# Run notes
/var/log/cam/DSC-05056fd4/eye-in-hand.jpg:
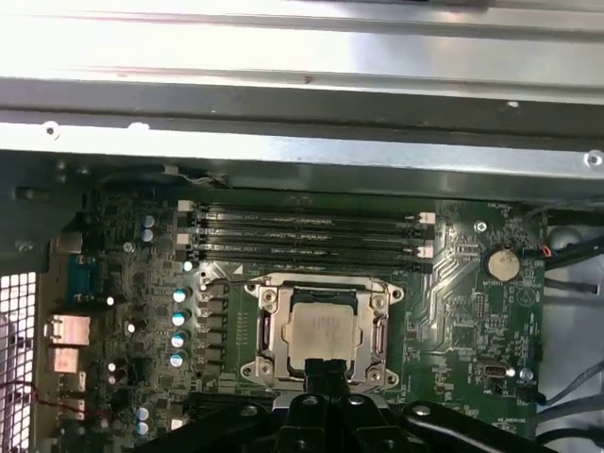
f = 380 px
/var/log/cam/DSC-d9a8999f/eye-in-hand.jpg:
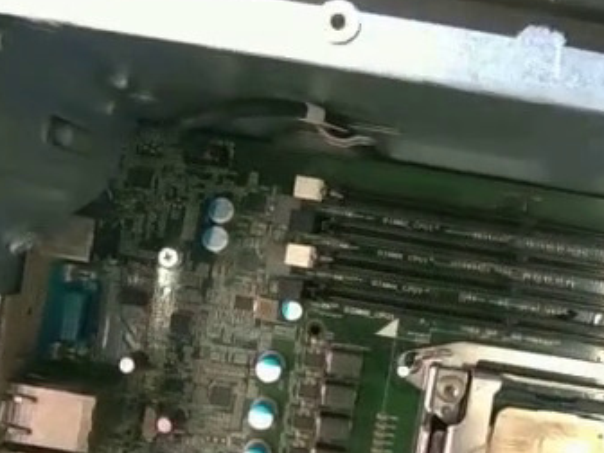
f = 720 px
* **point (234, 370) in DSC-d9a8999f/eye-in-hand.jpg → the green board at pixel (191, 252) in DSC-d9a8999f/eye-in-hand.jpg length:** 0.04 meters
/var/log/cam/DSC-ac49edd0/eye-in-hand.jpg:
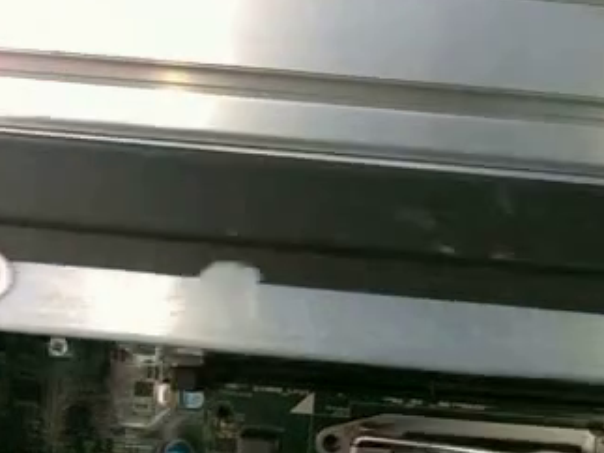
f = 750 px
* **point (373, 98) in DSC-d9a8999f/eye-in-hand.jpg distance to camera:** 0.16 meters
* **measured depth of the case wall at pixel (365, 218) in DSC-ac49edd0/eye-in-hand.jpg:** 0.07 meters
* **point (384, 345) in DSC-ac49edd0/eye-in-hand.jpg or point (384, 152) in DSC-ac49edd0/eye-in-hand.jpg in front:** point (384, 345) in DSC-ac49edd0/eye-in-hand.jpg
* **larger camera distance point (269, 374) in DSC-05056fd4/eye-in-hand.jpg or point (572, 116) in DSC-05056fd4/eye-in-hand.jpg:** point (269, 374) in DSC-05056fd4/eye-in-hand.jpg
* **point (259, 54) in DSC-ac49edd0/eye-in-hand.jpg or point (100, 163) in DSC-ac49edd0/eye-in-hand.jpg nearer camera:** point (100, 163) in DSC-ac49edd0/eye-in-hand.jpg
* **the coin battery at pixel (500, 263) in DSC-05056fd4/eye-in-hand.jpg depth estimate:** 0.24 meters
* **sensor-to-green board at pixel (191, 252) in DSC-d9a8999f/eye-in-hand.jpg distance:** 0.23 meters
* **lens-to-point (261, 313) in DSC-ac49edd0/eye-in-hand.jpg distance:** 0.07 meters
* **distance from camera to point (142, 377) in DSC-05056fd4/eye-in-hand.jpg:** 0.24 meters
